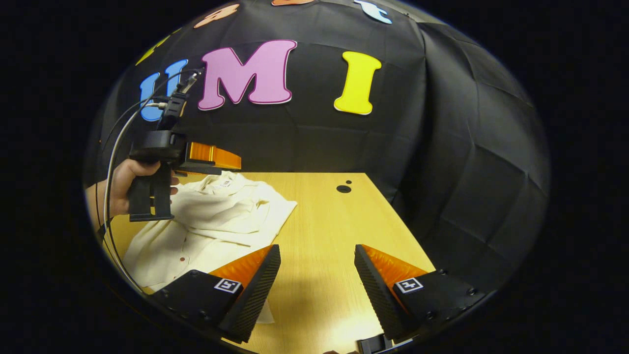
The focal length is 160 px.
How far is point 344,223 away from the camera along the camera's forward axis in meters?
0.422

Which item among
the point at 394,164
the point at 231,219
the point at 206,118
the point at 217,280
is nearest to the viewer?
the point at 217,280

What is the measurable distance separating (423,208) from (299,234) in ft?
2.058

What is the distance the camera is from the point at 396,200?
32.19 inches

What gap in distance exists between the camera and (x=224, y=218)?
34.2 cm

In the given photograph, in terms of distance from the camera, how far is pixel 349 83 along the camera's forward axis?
0.477m

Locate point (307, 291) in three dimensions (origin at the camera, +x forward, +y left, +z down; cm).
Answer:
(23.1, 1.6, 24.1)

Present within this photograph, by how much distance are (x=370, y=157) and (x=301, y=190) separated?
36.8 cm

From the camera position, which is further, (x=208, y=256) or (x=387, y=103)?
(x=387, y=103)

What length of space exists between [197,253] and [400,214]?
927 mm

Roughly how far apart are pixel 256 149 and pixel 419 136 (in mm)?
784

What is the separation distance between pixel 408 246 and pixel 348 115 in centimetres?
55.0

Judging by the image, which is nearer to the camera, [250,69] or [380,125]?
[250,69]

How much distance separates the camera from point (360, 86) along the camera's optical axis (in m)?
0.491

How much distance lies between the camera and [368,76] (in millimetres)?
467

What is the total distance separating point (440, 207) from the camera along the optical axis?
1.775 feet

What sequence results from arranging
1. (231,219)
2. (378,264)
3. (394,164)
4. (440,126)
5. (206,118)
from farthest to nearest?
(394,164) > (440,126) > (206,118) > (231,219) > (378,264)

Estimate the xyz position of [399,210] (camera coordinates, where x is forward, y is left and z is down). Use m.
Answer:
(0.790, -0.475, 0.191)

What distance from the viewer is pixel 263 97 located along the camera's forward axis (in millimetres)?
456

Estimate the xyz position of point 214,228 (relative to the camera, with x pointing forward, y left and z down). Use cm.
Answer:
(30.5, 24.4, 13.1)

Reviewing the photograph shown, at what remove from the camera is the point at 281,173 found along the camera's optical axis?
679 mm

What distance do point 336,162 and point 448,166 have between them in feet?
1.729

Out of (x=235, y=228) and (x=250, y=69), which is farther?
(x=250, y=69)
